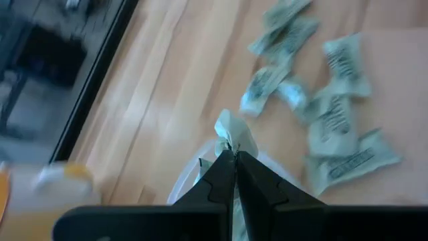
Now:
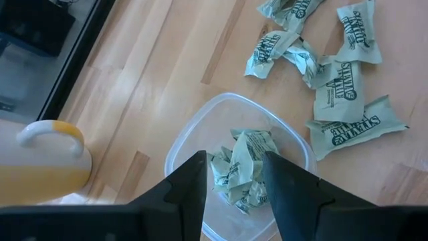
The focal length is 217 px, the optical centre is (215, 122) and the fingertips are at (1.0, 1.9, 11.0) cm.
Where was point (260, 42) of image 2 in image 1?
[253, 79]
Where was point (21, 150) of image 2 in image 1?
[34, 196]
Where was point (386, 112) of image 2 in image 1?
[380, 145]
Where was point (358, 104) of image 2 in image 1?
[351, 137]
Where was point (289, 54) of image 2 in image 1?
[281, 88]
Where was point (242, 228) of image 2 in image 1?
out of view
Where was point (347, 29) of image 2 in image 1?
[334, 63]
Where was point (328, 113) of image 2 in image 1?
[323, 146]
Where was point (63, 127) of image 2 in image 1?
[73, 171]
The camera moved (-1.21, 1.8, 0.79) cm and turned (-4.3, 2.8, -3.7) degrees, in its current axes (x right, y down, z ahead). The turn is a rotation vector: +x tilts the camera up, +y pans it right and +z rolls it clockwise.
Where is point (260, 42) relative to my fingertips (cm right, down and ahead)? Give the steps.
Same point in image 1: (253, 79)
Lens distortion: small
Corrected for the turn = (253, 79) rotated by (4.3, -2.8, 3.7) degrees = (246, 64)
Parallax in y = 64 − 42 = 22 px
Pixels from centre = 64 − 122 = -58 px
Depth = (focal length × move down − pixels from centre × move ahead) / parallax = (217 × 1.8 − (-58) × 0.79) / 22 = (390.6 − (-45.82)) / 22 = 436.42 / 22 = 19.8 cm
Right of the camera = (x − centre x) × depth / focal length = (260 − 215) × 19.8 / 217 = 4.1 cm
Down from the camera = (y − centre y) × depth / focal length = (42 − 122) × 19.8 / 217 = -7.3 cm
From the fingertips = (right, down, depth) − fingertips = (4.1, -7.3, 19.8) − (1.0, 1.9, 11.0) = (3.1, -9.2, 8.8) cm
Between the fingers? no
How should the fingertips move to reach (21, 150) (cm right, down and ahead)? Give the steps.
Same point in image 1: (34, 196)
Lens distortion: small
Corrected for the turn = (34, 196) rotated by (4.3, -2.8, 3.7) degrees = (15, 169)
Parallax in y = 169 − 150 = 19 px
Pixels from centre = 169 − 122 = 47 px
Depth = (focal length × move down − pixels from centre × move ahead) / parallax = (217 × 1.8 − 47 × 0.79) / 19 = (390.6 − 37.13) / 19 = 353.47 / 19 = 18.6 cm
Right of the camera ≈ -16.9 cm
Down from the camera ≈ 2.4 cm
From the fingertips = (right, down, depth) − fingertips = (-16.9, 2.4, 18.6) − (1.0, 1.9, 11.0) = (-17.9, 0.5, 7.6) cm
Between the fingers? no
